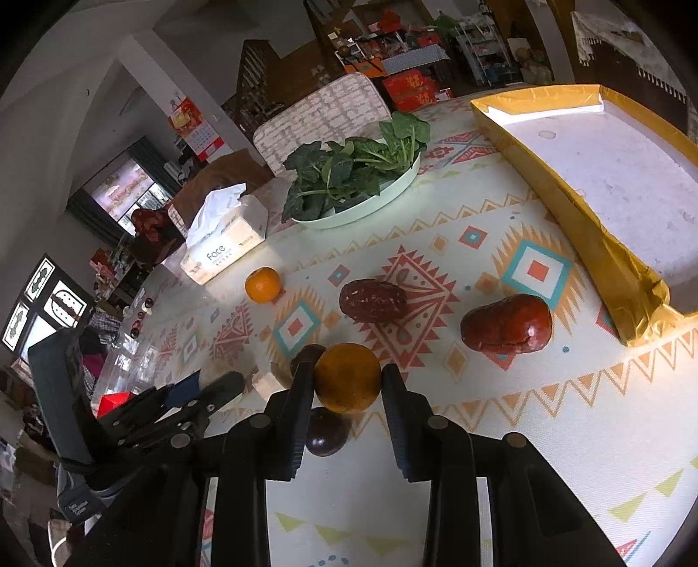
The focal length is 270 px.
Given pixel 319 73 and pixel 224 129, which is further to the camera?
pixel 319 73

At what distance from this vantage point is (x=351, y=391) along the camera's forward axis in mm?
106

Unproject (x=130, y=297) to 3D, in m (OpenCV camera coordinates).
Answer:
(-3.305, -0.065, 3.165)

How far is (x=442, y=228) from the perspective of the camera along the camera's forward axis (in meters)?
0.19

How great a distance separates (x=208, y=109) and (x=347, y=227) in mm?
2675

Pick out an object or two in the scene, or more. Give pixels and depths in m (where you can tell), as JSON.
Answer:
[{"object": "small orange", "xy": [347, 377], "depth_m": 0.108}, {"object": "red dates", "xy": [506, 324], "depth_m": 0.102}, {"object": "desk", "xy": [538, 414], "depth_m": 0.092}, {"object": "gold tray", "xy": [567, 196]}]

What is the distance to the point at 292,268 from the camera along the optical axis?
0.27 m

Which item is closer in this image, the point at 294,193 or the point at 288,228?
the point at 294,193

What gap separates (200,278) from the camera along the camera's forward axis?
0.37 metres

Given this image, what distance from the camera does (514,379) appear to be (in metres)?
0.11

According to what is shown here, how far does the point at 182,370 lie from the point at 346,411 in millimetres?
262

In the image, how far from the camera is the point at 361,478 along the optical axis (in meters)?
0.12

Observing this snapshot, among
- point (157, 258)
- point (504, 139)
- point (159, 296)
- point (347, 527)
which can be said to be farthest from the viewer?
point (157, 258)

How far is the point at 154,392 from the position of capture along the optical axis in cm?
17.4

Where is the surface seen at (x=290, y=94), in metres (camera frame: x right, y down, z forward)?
(-0.728, -2.764, 2.738)

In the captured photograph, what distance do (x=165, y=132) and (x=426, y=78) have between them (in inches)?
245.40

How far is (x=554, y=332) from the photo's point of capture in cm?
10.7

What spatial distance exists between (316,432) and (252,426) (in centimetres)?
5.9
